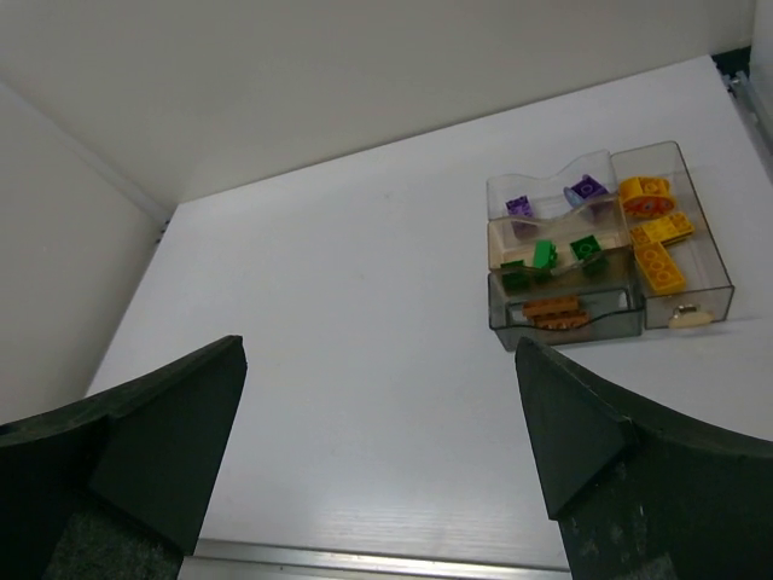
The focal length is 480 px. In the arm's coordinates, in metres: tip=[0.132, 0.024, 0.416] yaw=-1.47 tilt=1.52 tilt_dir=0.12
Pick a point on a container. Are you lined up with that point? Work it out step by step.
Container: pixel (610, 317)
Where the gripper would land if lowered straight down: (569, 543)
Error right in the image ~ 0.089 m
Error up in the image ~ 0.196 m
Image right, in the arm's axes = (cos(yaw), sin(yaw)) = (cos(-1.47), sin(-1.47)) = (0.101, -0.995)
Image up, in the arm's axes = (-sin(yaw), cos(yaw)) = (0.995, 0.101)
Move = error right * image right + error up * image up = 0.089 * (0.101, -0.995) + 0.196 * (0.995, 0.101) = (0.204, -0.069) m
Goal = tip + move = (0.132, 0.024) + (0.204, -0.069) = (0.336, -0.045) m
Length of the move = sqrt(0.204**2 + (-0.069)**2) = 0.215 m
Lined up (within 0.02 m)? 0.215 >= 0.02, so no
